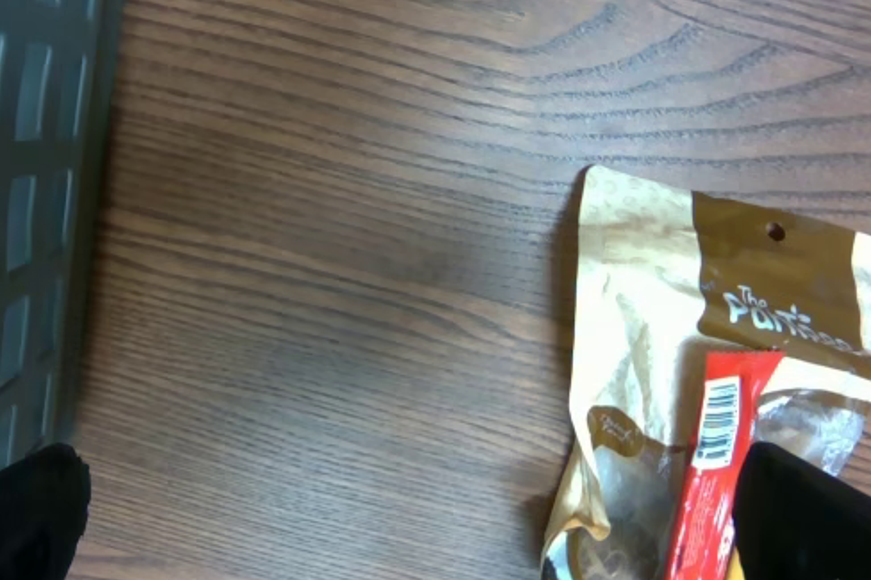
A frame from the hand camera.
Input: If I slice the image with a vertical cut through the gripper, which piece, right or left, would contain the tan snack pouch @ (x=711, y=272)?
Output: right
Input: If a printer prints this photo starting from its top edge, which of the white barcode @ (x=723, y=388) or the tan snack pouch @ (x=711, y=272) gets printed first?
Output: the tan snack pouch
